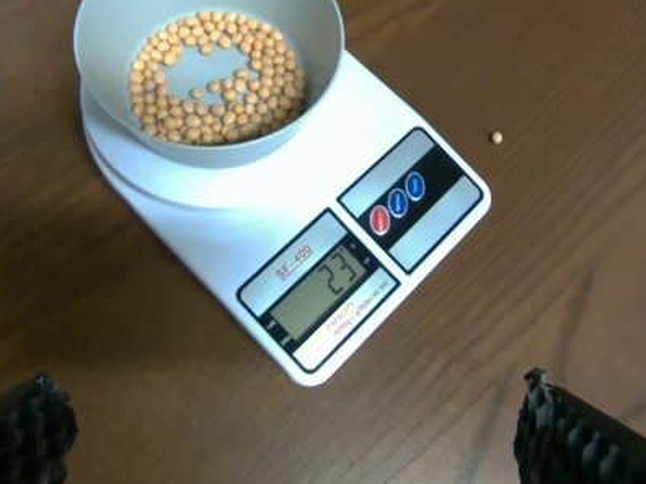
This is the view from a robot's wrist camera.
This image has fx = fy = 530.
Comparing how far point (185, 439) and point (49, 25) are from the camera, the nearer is point (185, 439).
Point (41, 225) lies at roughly 27.9 cm from the camera.
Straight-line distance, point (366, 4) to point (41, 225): 24.6 cm.
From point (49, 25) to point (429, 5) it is 24.7 cm.
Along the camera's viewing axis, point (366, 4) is 35.0 cm out.
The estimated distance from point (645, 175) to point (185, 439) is 31.0 cm.
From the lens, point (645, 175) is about 33.5 cm away.
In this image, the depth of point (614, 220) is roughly 32.3 cm.
